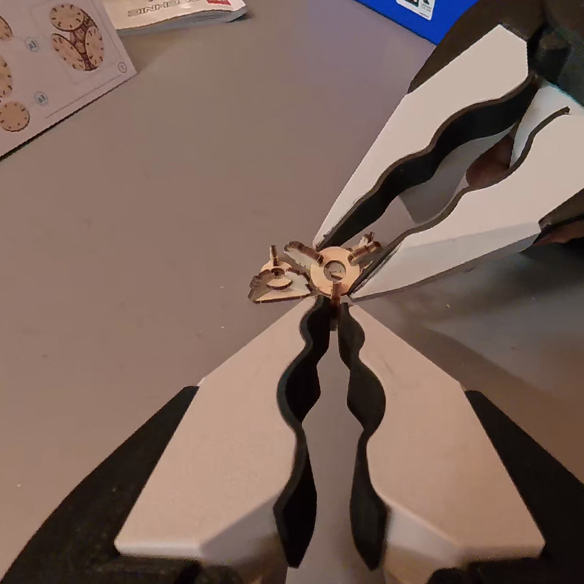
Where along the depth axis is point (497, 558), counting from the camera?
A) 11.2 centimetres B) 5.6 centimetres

B

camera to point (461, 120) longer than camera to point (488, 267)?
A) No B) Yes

A

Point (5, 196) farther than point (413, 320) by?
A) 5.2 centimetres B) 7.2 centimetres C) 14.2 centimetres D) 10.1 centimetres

A

